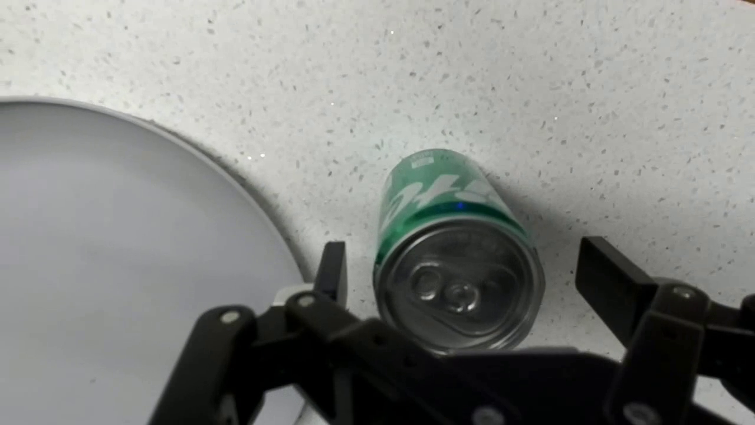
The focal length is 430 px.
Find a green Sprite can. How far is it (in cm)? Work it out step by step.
Position in the image: (460, 281)
Edge pixels: (376, 257), (530, 243)
Size in the image = √((530 - 376)² + (257 - 243)²) = 155 px
Actual size ≈ 4.9 cm
Depth = focal length · actual size / size in the image = 430 · 4.9 / 155 = 13.6 cm
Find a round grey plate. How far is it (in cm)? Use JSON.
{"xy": [143, 242], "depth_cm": 24.2}
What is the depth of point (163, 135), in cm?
21.1
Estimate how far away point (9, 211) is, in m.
0.24
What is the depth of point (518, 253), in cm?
13.5
